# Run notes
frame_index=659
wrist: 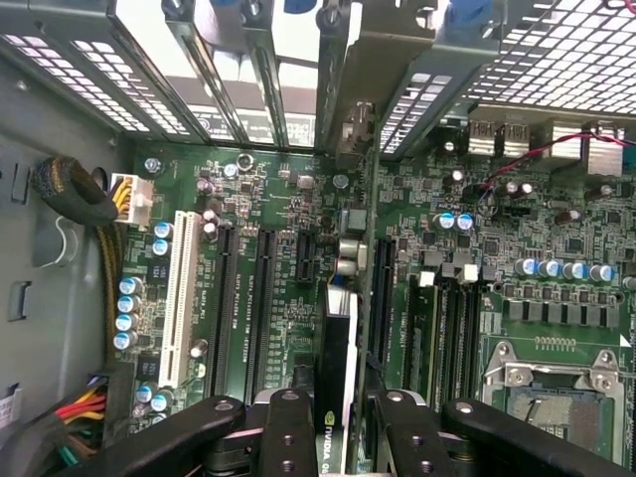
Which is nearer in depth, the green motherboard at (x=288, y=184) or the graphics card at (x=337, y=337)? Going with the graphics card.
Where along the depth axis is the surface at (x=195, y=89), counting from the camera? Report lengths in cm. 14.4 centimeters or so.
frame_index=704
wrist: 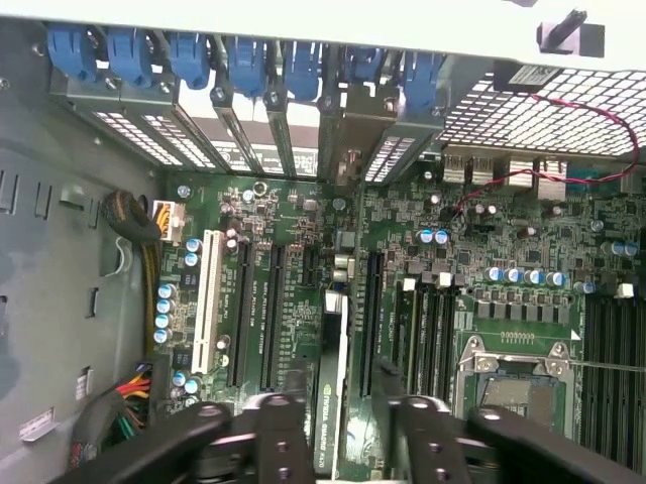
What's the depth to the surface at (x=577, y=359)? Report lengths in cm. The depth is 25.4 centimeters.
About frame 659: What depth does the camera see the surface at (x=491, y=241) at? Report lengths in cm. I'd estimate 20.8 centimeters.
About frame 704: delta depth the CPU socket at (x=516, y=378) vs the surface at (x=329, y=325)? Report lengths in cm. The CPU socket at (x=516, y=378) is farther by 7.8 centimeters.
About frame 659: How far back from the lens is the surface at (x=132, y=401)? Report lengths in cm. I'd say 19.3 centimeters.
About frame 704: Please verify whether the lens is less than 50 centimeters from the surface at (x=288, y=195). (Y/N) Y
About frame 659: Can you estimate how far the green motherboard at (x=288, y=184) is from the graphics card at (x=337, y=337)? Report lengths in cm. About 10.4 centimeters.
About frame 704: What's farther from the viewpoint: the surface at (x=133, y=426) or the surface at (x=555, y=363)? The farther one is the surface at (x=555, y=363).
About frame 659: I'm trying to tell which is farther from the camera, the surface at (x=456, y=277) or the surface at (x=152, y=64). Probably the surface at (x=456, y=277).
